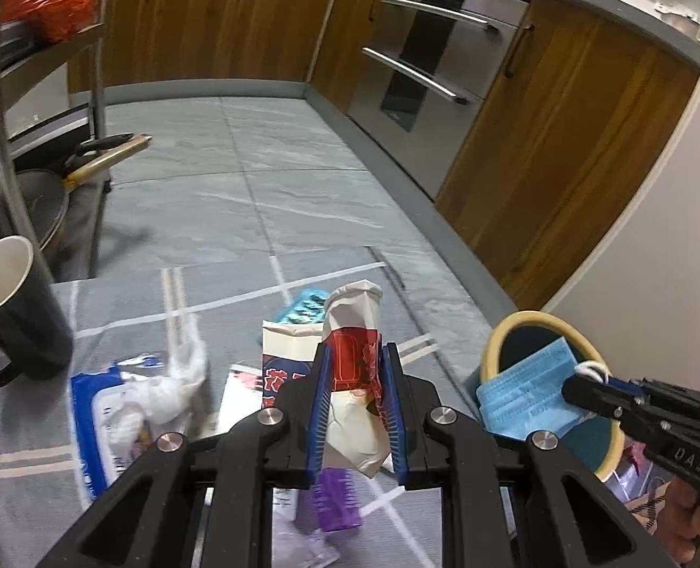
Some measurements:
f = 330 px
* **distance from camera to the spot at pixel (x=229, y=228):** 0.733 meters
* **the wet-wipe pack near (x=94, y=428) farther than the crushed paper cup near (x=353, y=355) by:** 0.057 meters
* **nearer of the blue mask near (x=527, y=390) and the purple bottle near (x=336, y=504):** the blue mask
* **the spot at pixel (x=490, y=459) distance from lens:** 0.060 meters
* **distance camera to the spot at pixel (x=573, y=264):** 0.529 meters
